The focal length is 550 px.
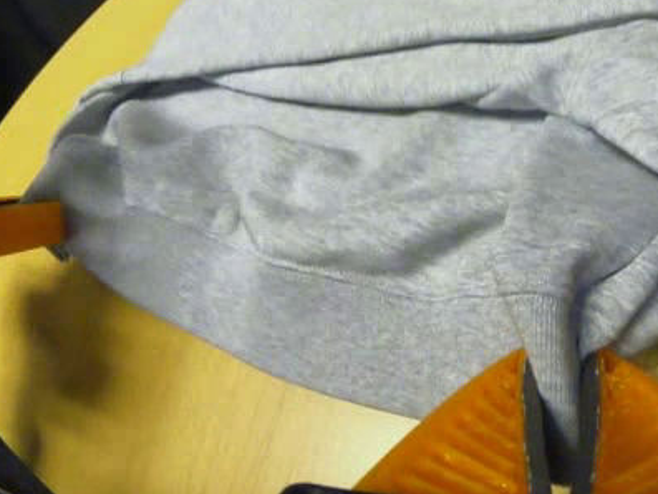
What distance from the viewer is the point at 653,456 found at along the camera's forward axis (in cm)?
8.7

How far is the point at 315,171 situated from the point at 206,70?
0.443 ft

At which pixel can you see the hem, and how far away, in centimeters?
(332, 307), 21.6 centimeters

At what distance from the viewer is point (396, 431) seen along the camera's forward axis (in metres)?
0.188

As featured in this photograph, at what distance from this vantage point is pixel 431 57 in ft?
0.784

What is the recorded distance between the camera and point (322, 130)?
10.45 inches

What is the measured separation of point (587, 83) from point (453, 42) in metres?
0.076

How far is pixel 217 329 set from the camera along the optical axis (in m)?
0.243

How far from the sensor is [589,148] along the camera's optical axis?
0.184m

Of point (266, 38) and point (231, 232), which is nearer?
point (231, 232)

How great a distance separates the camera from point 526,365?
5.41 inches

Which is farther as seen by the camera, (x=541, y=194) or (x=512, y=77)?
(x=512, y=77)

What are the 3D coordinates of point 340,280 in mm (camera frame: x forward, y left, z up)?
(218, -4, -15)

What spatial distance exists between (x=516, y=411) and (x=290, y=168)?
0.170 m

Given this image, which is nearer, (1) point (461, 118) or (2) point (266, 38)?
(1) point (461, 118)

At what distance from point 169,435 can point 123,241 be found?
12.0 cm

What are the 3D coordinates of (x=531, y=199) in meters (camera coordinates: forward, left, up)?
(0.175, -0.070, 0.018)

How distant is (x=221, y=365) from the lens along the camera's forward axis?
0.239 m
